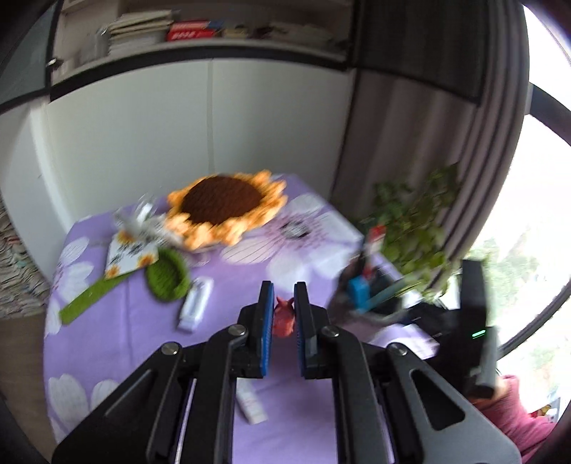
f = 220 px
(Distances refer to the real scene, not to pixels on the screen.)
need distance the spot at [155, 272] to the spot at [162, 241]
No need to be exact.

Around 0.05 meters

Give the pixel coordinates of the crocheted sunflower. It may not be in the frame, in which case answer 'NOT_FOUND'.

[225, 203]

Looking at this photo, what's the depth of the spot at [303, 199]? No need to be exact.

Around 0.47 meters

